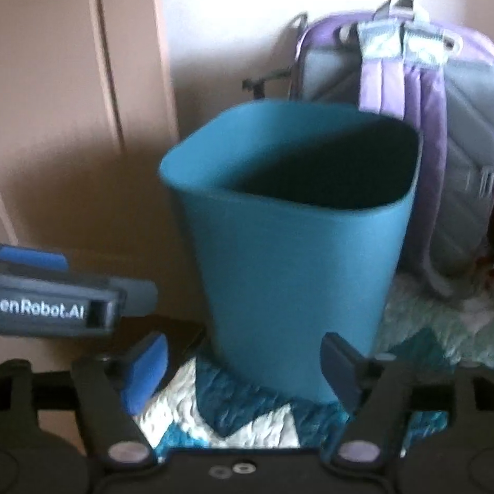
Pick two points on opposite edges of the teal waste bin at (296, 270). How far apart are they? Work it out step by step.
Actual span ~ 34.3 cm
Edges: (234, 373), (309, 102)
Apparent span = sqrt((309 - 234)**2 + (373 - 102)**2) = 281 px
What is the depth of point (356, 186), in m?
0.467
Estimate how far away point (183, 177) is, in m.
0.381
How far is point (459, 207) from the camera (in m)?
0.496
